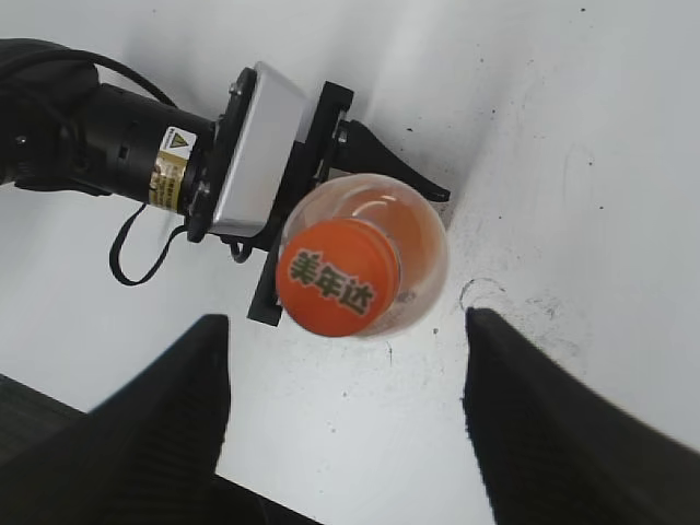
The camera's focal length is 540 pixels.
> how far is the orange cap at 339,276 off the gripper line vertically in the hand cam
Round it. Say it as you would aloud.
Up by one centimetre.
